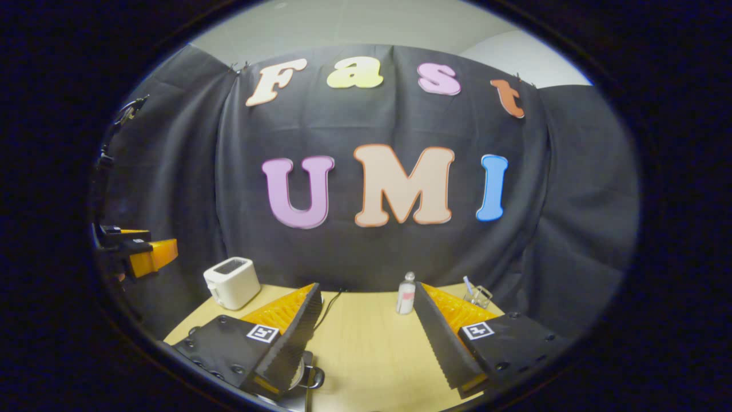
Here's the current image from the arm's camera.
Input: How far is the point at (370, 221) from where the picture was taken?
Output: 67.9 cm
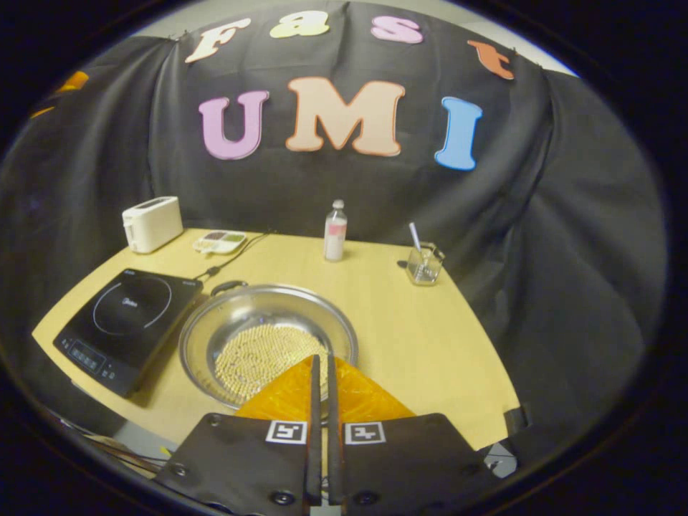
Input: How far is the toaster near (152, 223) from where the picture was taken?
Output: 56.0 cm
